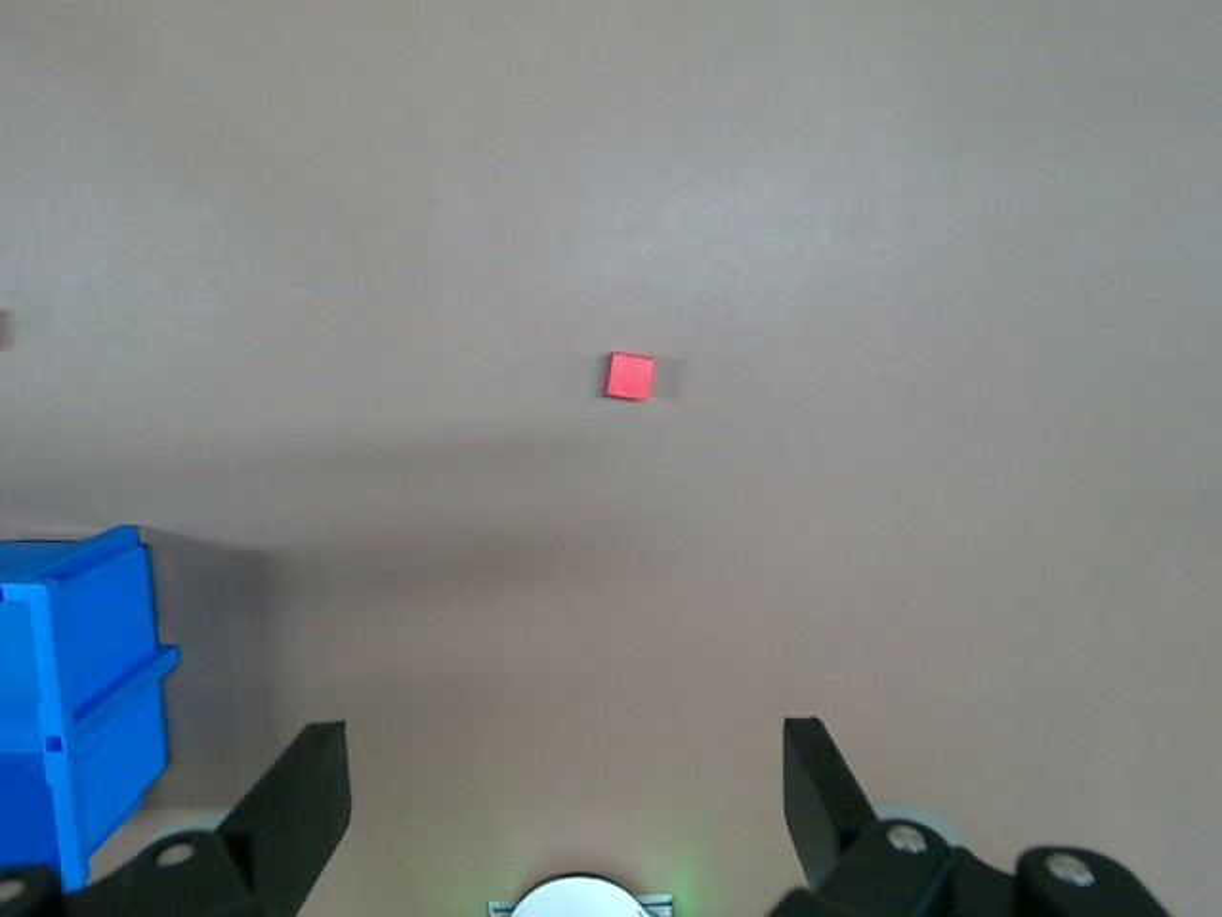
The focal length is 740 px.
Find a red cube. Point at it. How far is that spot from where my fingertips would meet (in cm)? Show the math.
Where the fingertips would meet: at (567, 730), depth ≈ 16.4 cm
Red cube: at (631, 375), depth ≈ 62.7 cm
Ahead = object depth - fingertip depth = 62.7 - 16.4 = 46.3 cm
Right of the fingertips ≈ 2.4 cm
Down from the fingertips ≈ -13.3 cm
Straight-line distance = sqrt(ahead^2 + right^2 + down^2) = sqrt(46.3^2 + 2.4^2 + (-13.3)^2) = 48.2 cm
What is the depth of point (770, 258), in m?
0.628
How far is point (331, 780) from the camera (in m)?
0.142
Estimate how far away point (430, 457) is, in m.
0.660
